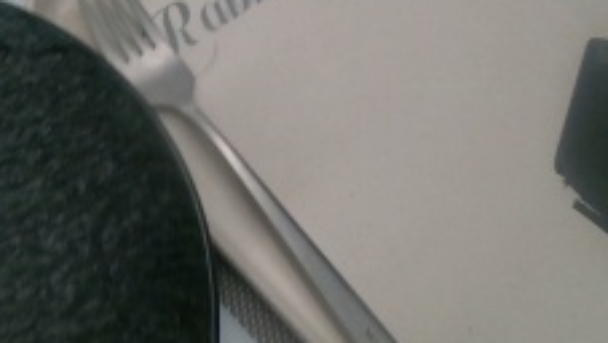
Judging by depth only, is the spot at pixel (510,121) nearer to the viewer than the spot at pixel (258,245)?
Nope.
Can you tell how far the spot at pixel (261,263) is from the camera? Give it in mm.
183
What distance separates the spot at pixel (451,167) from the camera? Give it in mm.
222
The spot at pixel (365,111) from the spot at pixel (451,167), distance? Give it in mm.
37
